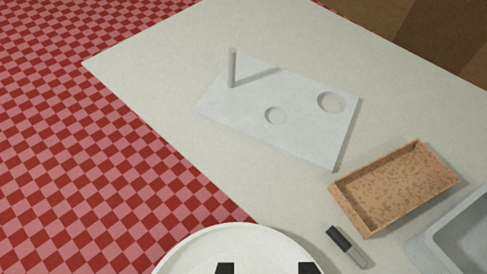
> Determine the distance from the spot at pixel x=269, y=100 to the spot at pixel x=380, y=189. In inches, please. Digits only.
6.4
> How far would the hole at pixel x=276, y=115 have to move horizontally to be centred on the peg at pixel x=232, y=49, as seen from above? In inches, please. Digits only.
2.9
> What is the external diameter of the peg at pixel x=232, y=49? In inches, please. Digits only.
0.4
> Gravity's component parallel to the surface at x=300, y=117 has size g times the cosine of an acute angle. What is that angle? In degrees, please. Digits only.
90
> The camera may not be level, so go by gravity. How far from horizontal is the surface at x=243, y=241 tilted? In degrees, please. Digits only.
30
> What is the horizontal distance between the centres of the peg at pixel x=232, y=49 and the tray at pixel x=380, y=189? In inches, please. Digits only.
8.8
